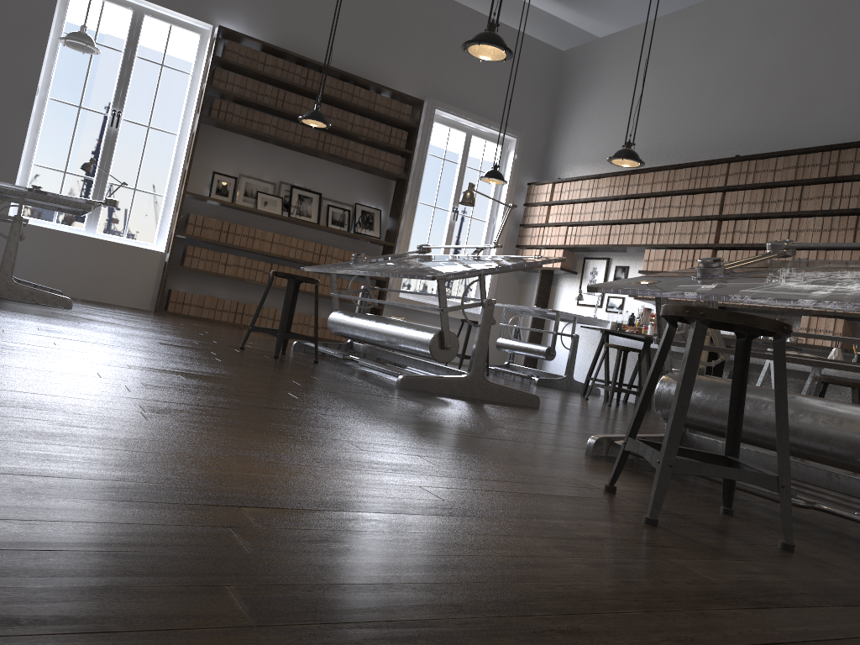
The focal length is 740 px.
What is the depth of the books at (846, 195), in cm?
591.7
